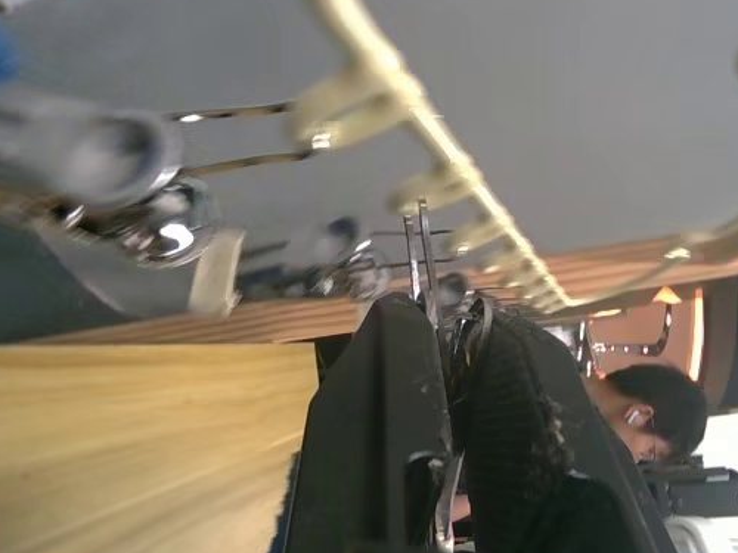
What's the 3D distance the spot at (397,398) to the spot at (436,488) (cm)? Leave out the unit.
1
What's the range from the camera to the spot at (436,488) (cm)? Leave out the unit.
6
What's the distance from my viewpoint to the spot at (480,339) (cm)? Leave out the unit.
9
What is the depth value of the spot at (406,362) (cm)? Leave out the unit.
7
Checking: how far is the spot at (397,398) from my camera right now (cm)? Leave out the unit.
7
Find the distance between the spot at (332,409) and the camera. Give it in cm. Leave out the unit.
7
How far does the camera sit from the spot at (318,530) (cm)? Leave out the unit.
6
